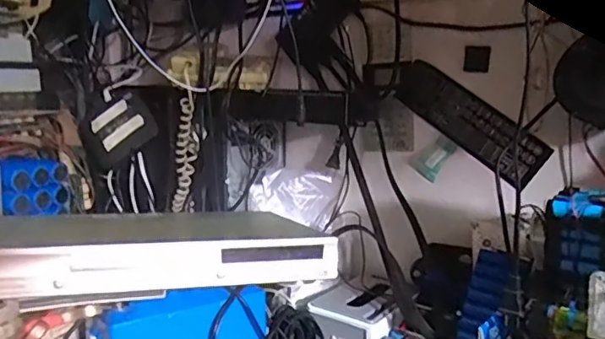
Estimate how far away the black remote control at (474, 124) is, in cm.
81.2
